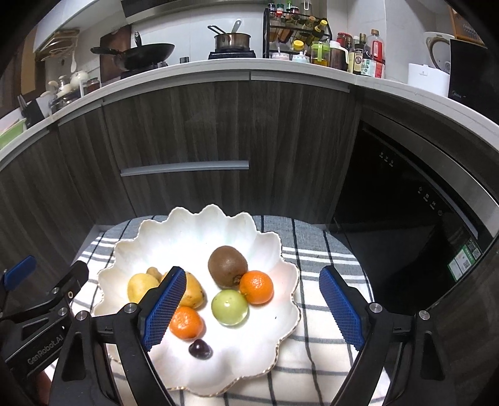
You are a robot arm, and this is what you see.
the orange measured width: 0.042 metres
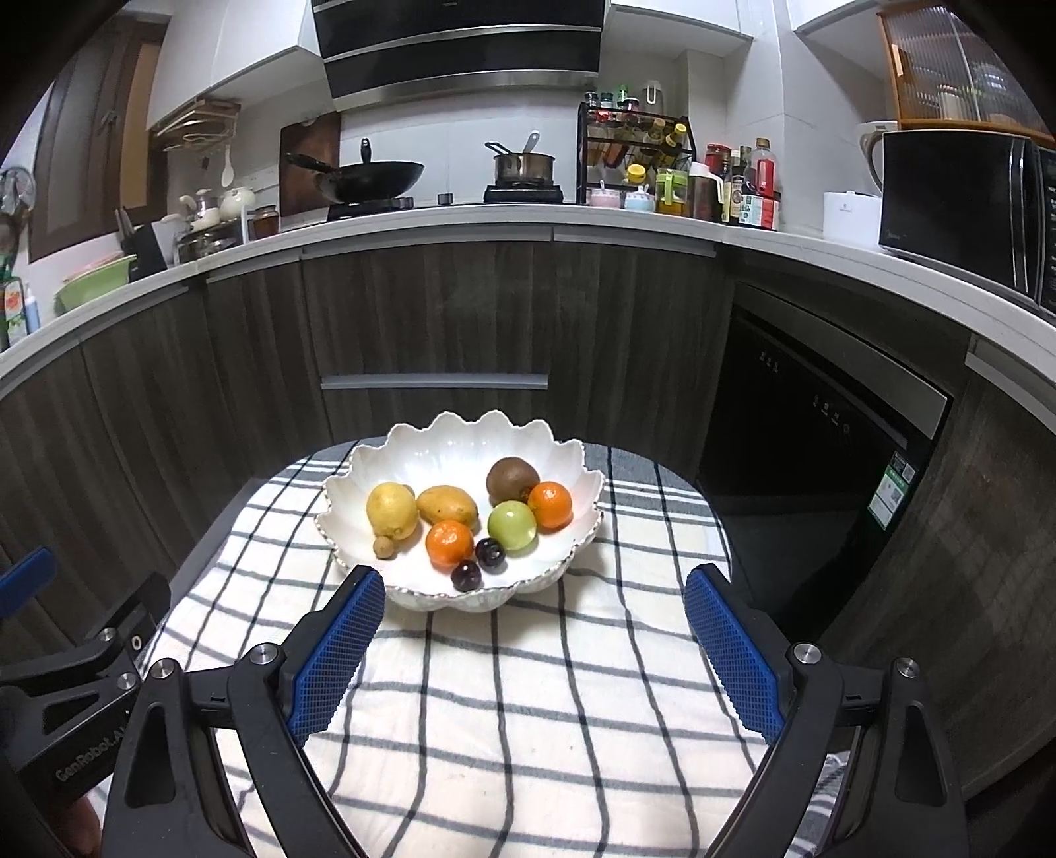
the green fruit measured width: 0.052 metres
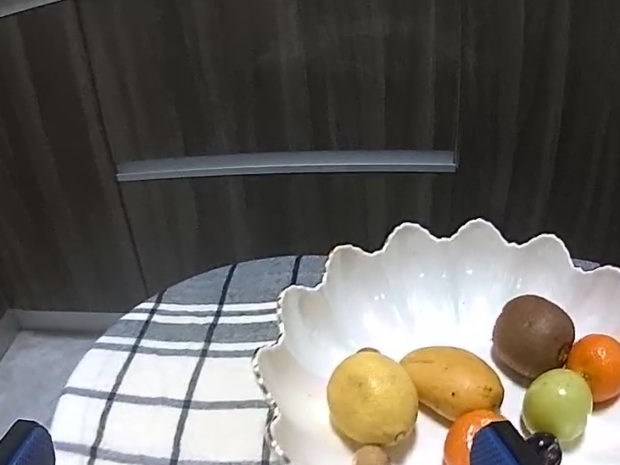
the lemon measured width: 0.055 metres
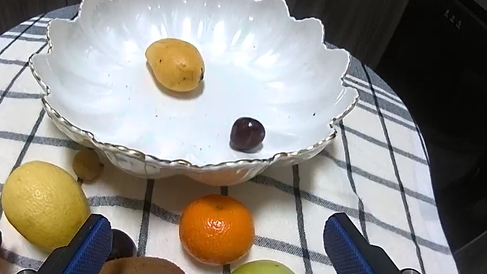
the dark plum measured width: 0.027 metres
